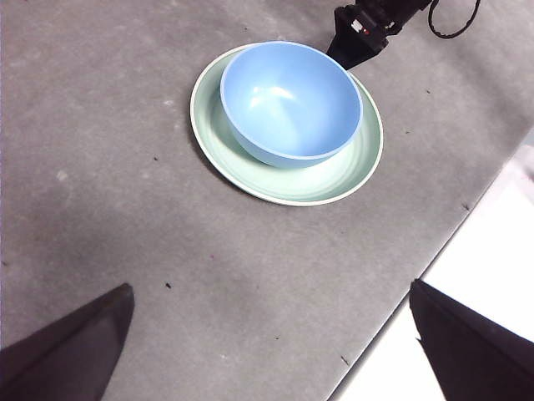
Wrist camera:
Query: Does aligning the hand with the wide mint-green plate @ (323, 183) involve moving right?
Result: Yep.
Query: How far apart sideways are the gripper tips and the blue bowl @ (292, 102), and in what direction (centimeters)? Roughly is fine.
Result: About 2 centimeters right.
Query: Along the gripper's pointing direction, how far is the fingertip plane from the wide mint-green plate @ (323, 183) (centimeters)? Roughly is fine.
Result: Roughly 26 centimeters.
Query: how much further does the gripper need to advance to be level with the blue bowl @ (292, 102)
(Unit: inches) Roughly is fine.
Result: Roughly 13 inches.
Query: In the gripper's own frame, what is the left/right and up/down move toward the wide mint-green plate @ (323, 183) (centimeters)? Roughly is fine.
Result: The gripper should go 5 centimeters right and 5 centimeters down.
